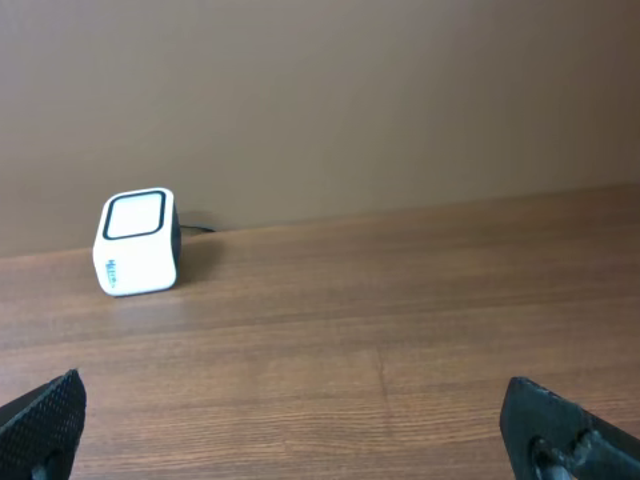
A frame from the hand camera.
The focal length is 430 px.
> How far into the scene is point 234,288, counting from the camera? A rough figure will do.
49 cm.
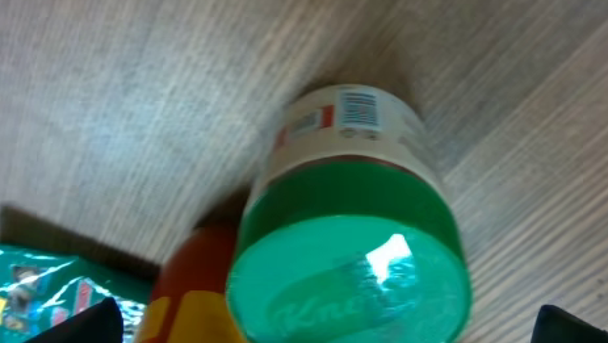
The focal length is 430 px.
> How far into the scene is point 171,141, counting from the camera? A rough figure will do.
19 cm.
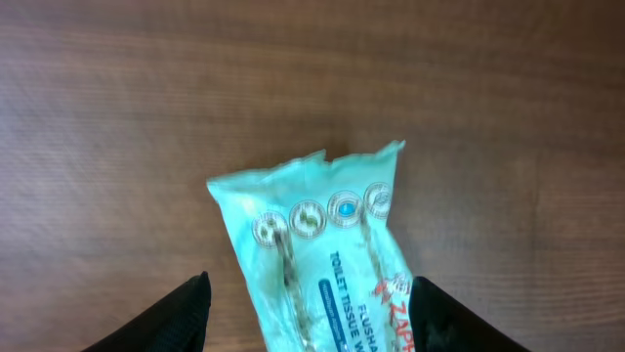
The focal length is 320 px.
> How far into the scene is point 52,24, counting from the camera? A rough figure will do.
14 cm.
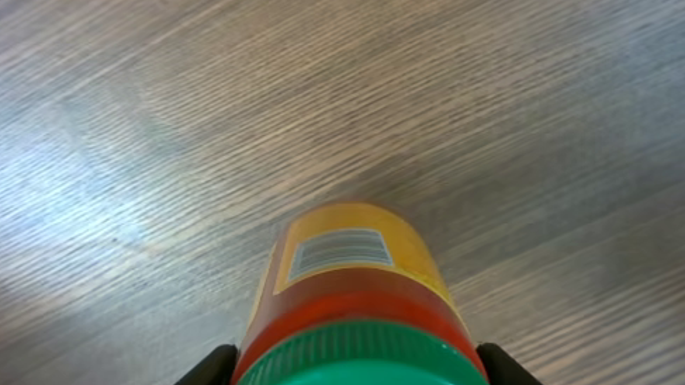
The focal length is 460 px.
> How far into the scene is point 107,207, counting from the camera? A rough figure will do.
25 cm.
